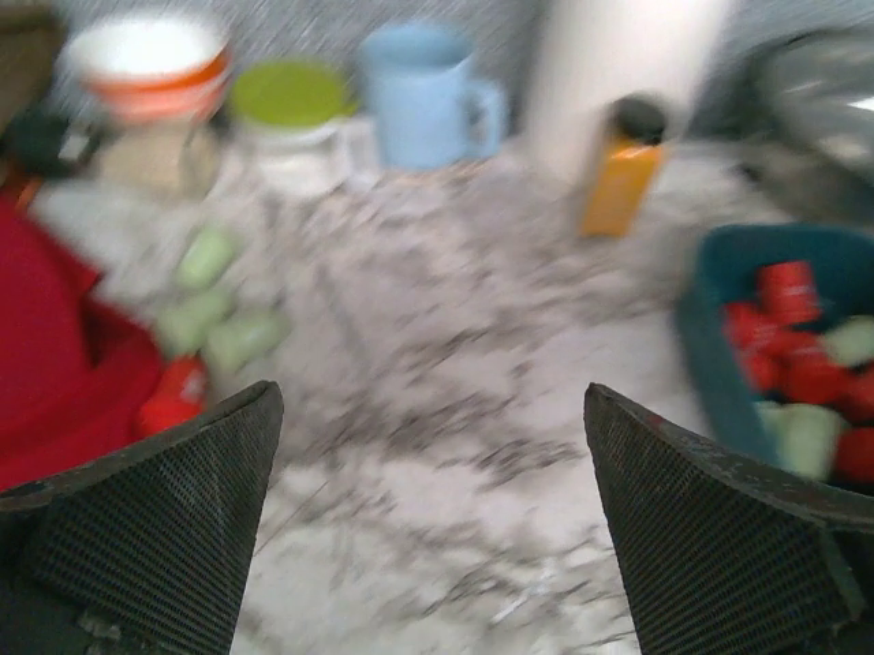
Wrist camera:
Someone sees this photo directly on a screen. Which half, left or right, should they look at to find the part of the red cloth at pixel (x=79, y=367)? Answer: left
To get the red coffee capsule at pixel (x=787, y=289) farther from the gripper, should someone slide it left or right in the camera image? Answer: right
